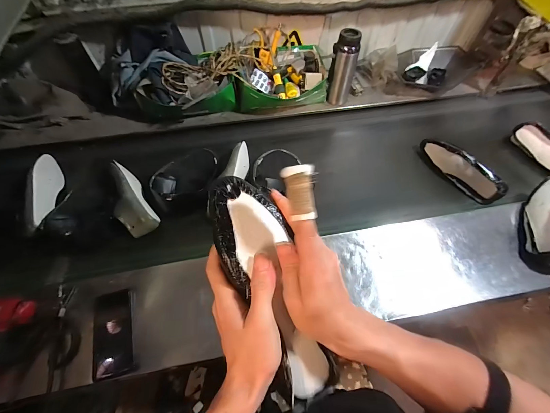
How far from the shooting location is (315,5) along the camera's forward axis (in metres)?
0.825

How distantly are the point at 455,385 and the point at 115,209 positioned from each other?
810 mm

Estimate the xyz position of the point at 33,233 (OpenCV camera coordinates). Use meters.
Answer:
(-0.646, 0.073, 0.715)

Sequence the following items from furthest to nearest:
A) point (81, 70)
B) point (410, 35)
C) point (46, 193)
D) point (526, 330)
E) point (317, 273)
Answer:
point (526, 330)
point (410, 35)
point (81, 70)
point (46, 193)
point (317, 273)

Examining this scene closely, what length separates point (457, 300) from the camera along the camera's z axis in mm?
661

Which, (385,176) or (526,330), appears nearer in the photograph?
(385,176)

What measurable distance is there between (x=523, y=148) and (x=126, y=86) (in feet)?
4.453

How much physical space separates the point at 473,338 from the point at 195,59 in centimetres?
180.9

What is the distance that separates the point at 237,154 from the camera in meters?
0.765

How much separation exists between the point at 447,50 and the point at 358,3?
443 millimetres

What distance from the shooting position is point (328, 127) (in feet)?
3.516

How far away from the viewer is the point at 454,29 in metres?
1.009

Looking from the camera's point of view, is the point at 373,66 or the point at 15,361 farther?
the point at 373,66

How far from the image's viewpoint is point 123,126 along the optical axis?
0.953 metres

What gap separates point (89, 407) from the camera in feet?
3.357

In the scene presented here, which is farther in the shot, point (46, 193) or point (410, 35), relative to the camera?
point (410, 35)

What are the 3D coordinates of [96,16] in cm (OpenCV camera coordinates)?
(-50.7, -54.1, 75.8)

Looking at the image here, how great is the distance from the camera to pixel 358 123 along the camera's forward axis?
102.0cm

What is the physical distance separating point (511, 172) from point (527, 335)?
960 millimetres

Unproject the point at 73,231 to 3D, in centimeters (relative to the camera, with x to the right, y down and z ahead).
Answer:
(-52.9, 6.6, 70.2)

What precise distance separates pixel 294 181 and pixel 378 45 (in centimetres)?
106.5

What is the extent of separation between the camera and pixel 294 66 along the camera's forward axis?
3.115 ft

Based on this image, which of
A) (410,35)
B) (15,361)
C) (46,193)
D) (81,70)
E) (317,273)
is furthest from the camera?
(410,35)
